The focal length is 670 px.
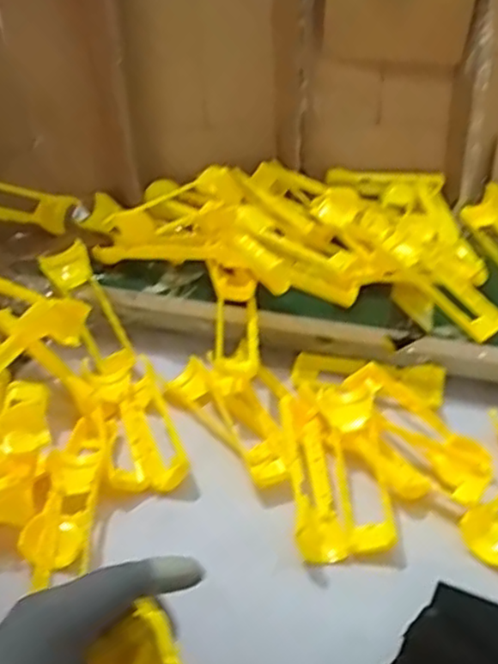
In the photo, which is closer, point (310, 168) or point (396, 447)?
point (396, 447)

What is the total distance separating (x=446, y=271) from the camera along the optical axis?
745mm

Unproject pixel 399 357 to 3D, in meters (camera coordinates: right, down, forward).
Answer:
(0.166, 0.028, 0.731)

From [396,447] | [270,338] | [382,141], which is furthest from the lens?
[382,141]

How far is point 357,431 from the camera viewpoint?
0.642m

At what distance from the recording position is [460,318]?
0.713 m

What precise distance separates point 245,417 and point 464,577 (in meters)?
0.259

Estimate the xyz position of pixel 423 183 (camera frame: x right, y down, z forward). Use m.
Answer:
(0.244, -0.207, 0.928)

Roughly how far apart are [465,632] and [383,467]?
0.166 m

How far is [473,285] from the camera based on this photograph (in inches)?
28.86

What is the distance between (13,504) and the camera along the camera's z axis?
57.7cm

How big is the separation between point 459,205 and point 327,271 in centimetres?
26.5

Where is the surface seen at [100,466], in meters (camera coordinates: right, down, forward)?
(-0.136, 0.124, 0.622)

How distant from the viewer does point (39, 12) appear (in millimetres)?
909

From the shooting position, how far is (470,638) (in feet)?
1.579

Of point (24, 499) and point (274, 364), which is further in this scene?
point (274, 364)

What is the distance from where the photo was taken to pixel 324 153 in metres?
1.002

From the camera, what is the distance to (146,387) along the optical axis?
73.7 cm

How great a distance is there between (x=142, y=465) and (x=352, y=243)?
36.1 centimetres

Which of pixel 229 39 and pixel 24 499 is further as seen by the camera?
pixel 229 39

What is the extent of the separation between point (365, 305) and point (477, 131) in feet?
1.072

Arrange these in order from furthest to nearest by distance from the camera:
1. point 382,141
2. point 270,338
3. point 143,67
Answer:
point 382,141 > point 143,67 > point 270,338

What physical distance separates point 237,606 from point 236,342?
0.319m
